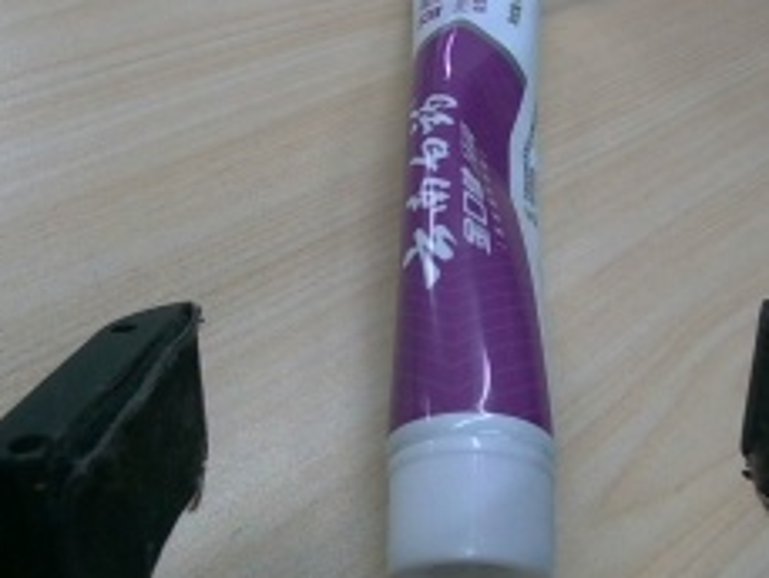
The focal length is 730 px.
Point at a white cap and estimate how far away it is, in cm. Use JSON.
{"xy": [471, 472], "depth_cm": 11.5}
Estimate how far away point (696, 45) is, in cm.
25.4
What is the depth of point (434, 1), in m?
0.20
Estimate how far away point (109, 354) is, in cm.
7.9
